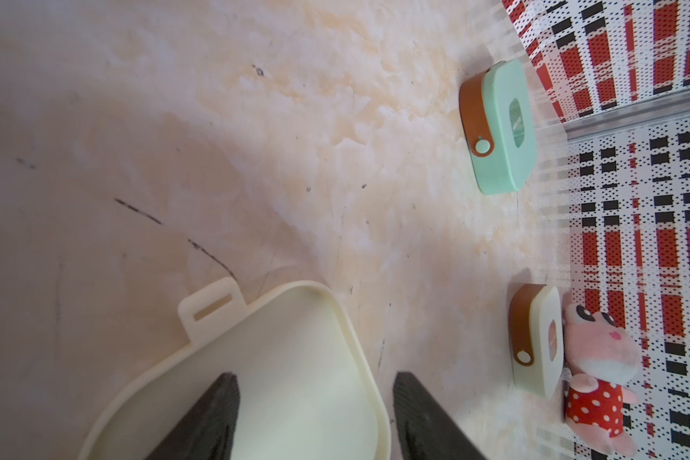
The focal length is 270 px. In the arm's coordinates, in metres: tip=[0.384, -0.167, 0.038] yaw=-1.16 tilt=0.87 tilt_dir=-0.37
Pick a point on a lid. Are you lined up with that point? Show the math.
Lid: at (292, 371)
Spot straight below the gripper: (279, 368)
Gap right in the image: about 0.007 m
Gap up in the image: about -0.002 m
Image right, in the arm's axes = (cos(yaw), sin(yaw)) = (cos(-1.16), sin(-1.16)) = (0.399, -0.917)
Image up, in the arm's axes = (-sin(yaw), cos(yaw)) = (0.917, 0.399)
Move = gap right * image right + gap up * image up = 0.007 * (0.399, -0.917) + (-0.002) * (0.917, 0.399) = (0.001, -0.007) m
Goal = tip + move = (0.384, -0.167) + (0.001, -0.007) = (0.385, -0.174) m
Distance to move = sqrt(0.001^2 + (-0.007)^2) = 0.007 m
Lined up (within 0.02 m)? 0.007 < 0.02, so yes
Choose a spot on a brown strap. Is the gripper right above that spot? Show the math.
Brown strap: at (472, 107)
Spot straight below the gripper: (279, 368)
Gap right in the image: about 0.180 m
Gap up in the image: about 0.166 m
Image right, in the arm's axes = (cos(yaw), sin(yaw)) = (cos(-1.16), sin(-1.16)) = (0.399, -0.917)
Image up, in the arm's axes = (-sin(yaw), cos(yaw)) = (0.917, 0.399)
Move = gap right * image right + gap up * image up = 0.180 * (0.399, -0.917) + 0.166 * (0.917, 0.399) = (0.224, -0.099) m
Goal = tip + move = (0.384, -0.167) + (0.224, -0.099) = (0.608, -0.266) m
Distance to move = sqrt(0.224^2 + (-0.099)^2) = 0.245 m
Lined up (within 0.02 m)? 0.245 >= 0.02, so no
